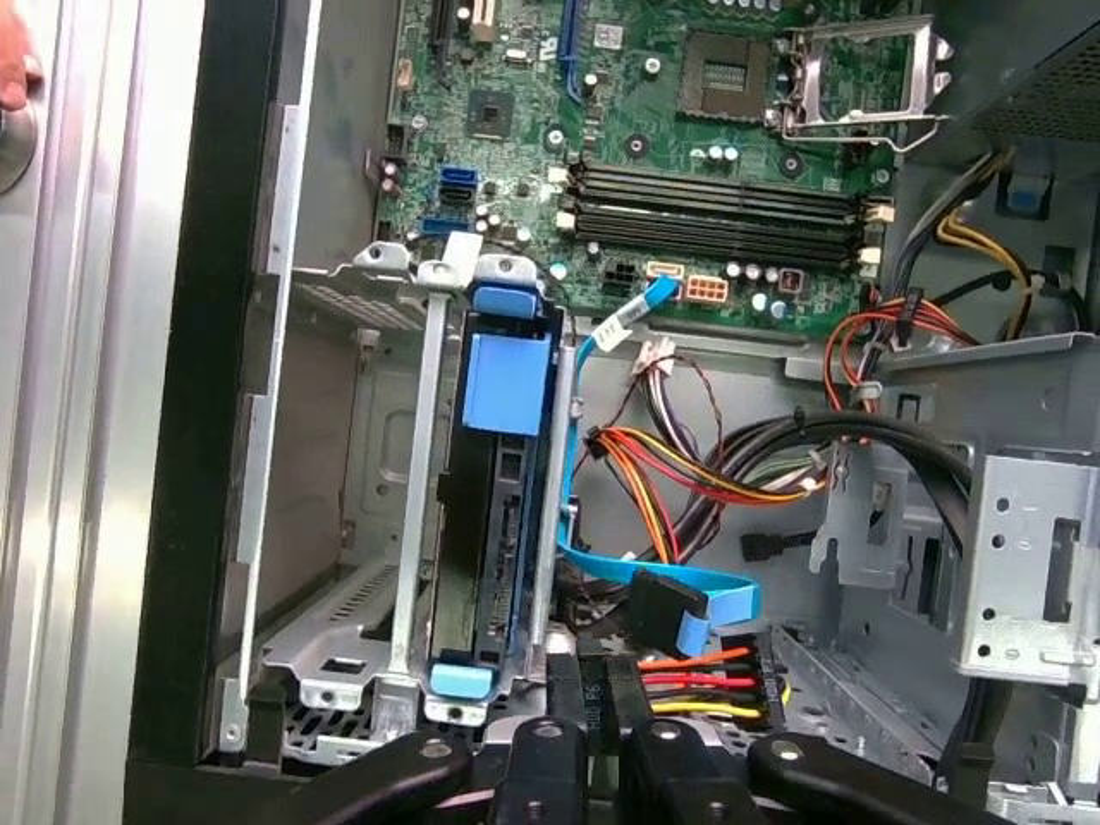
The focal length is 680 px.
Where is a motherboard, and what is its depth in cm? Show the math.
Position in the image: (602, 136)
Opposite edges: (378, 168), (892, 168)
Size in pixels = 892 - 378 = 514 px
Physical size ≈ 24.4 cm
Distance = focal length * physical size / size in pixels = 680 * 24.4 / 514 = 32.3 cm
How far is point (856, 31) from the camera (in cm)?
31.2
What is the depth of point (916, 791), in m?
0.094
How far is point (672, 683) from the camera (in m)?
0.168
